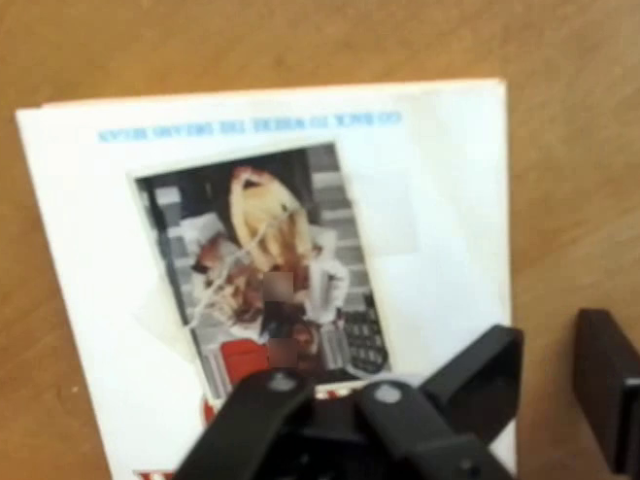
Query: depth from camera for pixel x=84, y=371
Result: around 219 mm
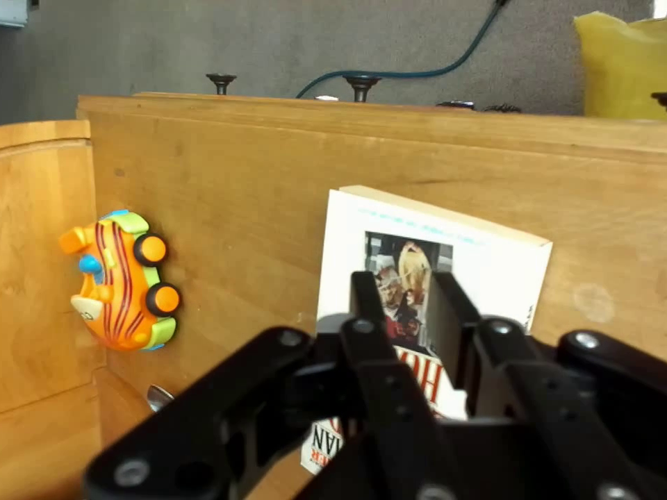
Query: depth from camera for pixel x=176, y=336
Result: around 448 mm
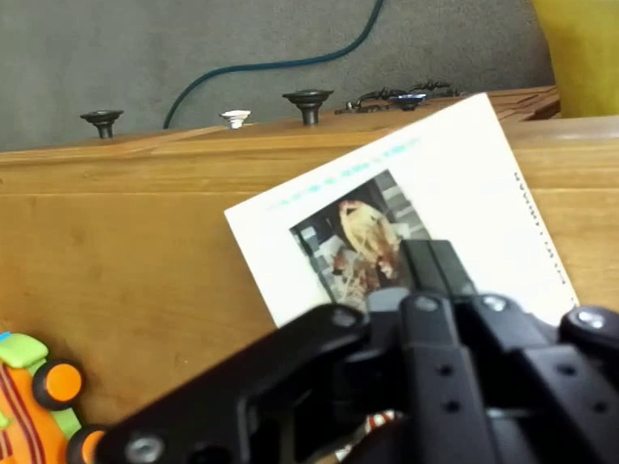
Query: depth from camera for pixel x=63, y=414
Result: around 352 mm
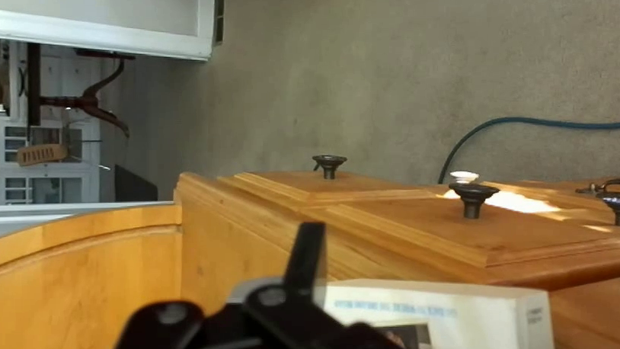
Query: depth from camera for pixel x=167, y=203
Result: around 519 mm
